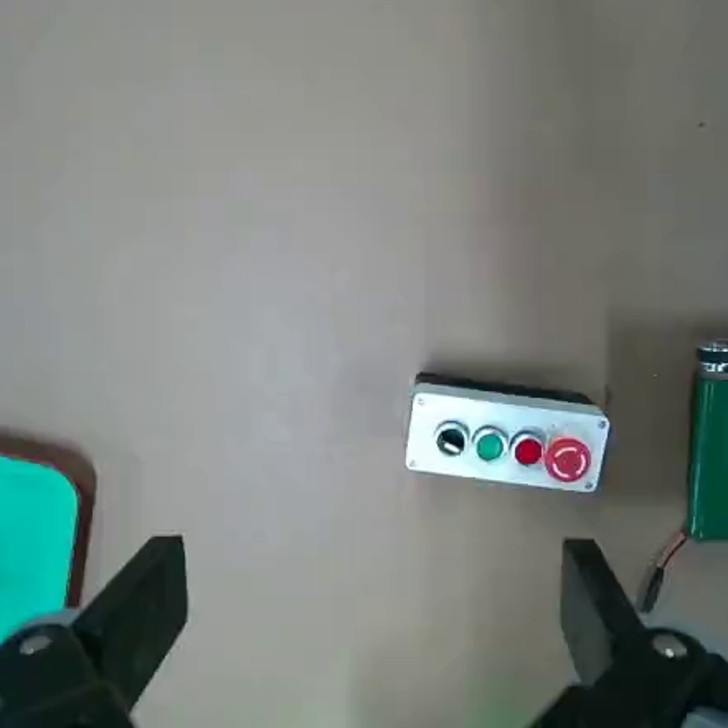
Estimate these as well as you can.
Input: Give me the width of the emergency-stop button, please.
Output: ~38 mm
